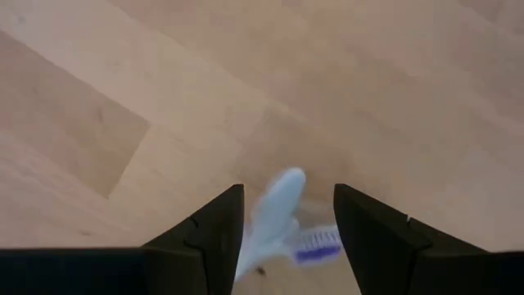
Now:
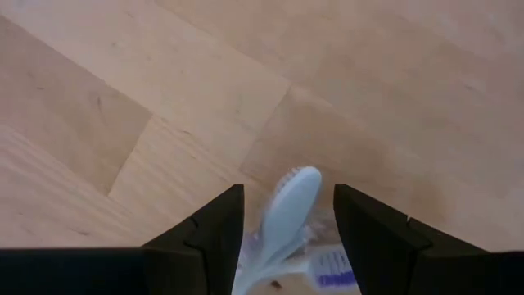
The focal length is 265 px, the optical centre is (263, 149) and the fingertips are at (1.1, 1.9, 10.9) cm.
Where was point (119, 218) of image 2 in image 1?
[119, 219]
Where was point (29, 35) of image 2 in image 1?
[30, 50]
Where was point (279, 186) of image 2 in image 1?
[270, 185]
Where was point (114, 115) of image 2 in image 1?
[114, 125]
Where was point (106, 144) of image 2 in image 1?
[106, 151]
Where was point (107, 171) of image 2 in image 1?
[107, 176]
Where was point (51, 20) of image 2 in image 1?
[52, 37]
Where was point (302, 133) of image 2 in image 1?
[282, 142]
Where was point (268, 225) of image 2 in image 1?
[258, 218]
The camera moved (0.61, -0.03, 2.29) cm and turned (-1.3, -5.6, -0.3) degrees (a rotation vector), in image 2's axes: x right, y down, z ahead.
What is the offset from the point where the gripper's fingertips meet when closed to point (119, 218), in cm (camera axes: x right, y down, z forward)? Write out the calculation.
Match in image 1: (119, 219)
Lens distortion: small
Corrected for the turn = (119, 219) rotated by (1.3, 5.6, 0.3) degrees = (151, 209)
Disparity in x = 151 - 119 = 32 px
Pixels from centre = 151 - 263 = -112 px
Depth = (focal length × move right - pixels from centre × move ahead) / disparity = (265 × 0.61 - (-112) × 2.29) / 32 = (161.65 - (-256.48)) / 32 = 418.13 / 32 = 13.1 cm
Right of the camera = (x - centre x) × depth / focal length = (119 - 263) × 13.1 / 265 = -7.1 cm
Down from the camera = (y - centre y) × depth / focal length = (218 - 149) × 13.1 / 265 = 3.4 cm
From the fingertips = (right, down, depth) - fingertips = (-7.1, 3.4, 13.1) - (1.1, 1.9, 10.9) = (-8.2, 1.5, 2.2) cm
Would the fingertips close on that exact spot? no
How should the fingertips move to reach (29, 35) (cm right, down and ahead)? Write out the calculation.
Match in image 1: (30, 50)
Lens distortion: small
Corrected for the turn = (30, 50) rotated by (1.3, 5.6, 0.3) degrees = (71, 50)
Disparity in x = 71 - 29 = 42 px
Pixels from centre = 71 - 263 = -192 px
Depth = (focal length × move right - pixels from centre × move ahead) / disparity = (265 × 0.61 - (-192) × 2.29) / 42 = (161.65 - (-439.68)) / 42 = 601.33 / 42 = 14.3 cm
Right of the camera ≈ -12.8 cm
Down from the camera ≈ -6.2 cm
From the fingertips = (right, down, depth) - fingertips = (-12.8, -6.2, 14.3) - (1.1, 1.9, 10.9) = (-13.9, -8.1, 3.4) cm
Would the fingertips close on that exact spot? no
